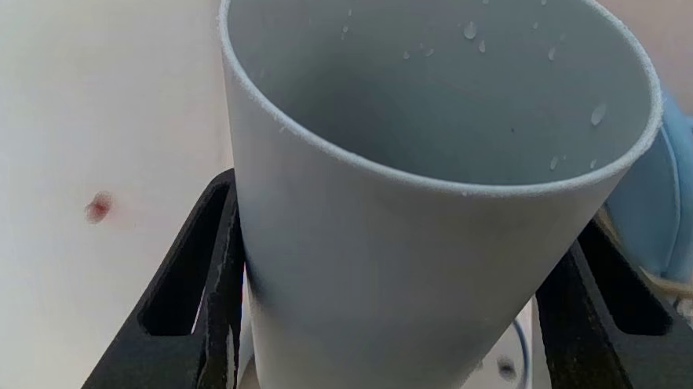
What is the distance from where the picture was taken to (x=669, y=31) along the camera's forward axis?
3.517ft

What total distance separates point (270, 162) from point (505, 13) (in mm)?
67

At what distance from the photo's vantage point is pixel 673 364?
0.262 feet

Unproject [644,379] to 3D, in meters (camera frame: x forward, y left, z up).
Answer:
(0.078, -0.045, -0.028)

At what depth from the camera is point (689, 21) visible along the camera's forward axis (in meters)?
1.053

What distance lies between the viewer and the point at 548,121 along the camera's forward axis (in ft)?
0.358

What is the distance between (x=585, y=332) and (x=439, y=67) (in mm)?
67

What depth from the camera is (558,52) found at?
10.6 cm

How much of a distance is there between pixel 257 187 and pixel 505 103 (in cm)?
6.5

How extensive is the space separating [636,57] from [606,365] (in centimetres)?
5.2

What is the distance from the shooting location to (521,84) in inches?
4.50

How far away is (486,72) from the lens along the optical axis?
0.119 meters

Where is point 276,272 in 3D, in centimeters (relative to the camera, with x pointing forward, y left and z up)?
(9.3, 1.3, -1.4)

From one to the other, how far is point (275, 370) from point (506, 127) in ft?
0.257

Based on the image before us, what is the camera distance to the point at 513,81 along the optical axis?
0.115 metres

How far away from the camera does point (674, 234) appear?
623 mm

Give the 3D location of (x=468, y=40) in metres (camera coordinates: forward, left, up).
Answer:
(0.117, -0.028, 0.035)

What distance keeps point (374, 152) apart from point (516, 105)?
4.0cm
